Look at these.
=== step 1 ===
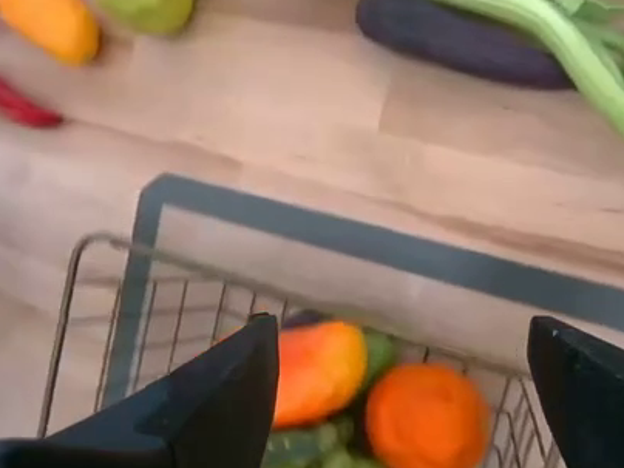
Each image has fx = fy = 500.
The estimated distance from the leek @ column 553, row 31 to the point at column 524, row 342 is 0.190 m.
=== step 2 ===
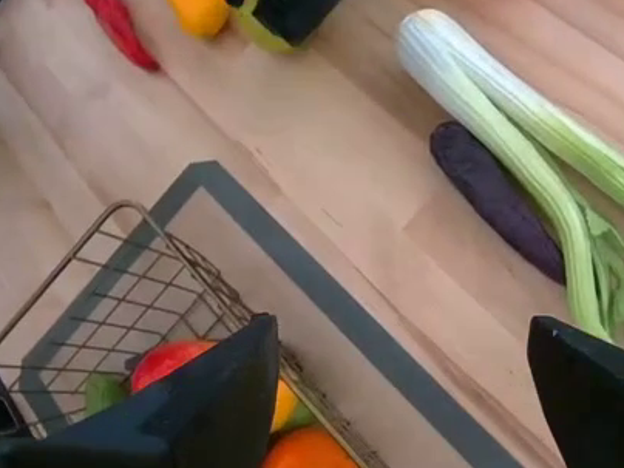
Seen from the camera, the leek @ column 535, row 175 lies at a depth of 0.335 m.
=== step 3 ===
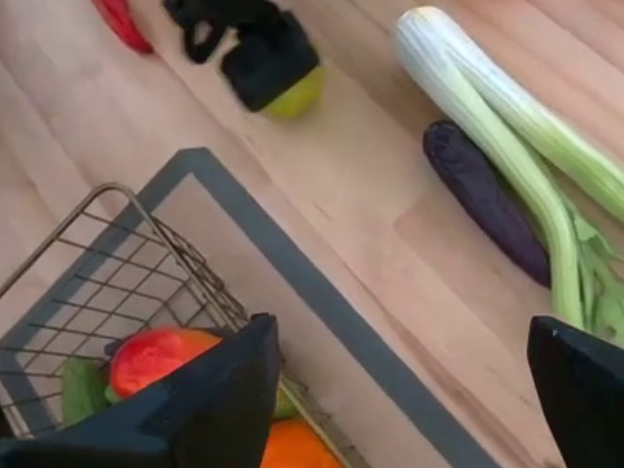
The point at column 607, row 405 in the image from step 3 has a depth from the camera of 0.073 m.
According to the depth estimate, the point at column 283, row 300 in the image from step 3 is 0.417 m from the camera.
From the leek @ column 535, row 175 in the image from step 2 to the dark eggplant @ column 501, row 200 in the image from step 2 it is 0.029 m.
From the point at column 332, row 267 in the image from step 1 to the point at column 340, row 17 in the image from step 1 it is 0.186 m.
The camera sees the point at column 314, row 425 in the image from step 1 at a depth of 0.289 m.
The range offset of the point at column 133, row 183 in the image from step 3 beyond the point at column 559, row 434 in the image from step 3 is 0.413 m.
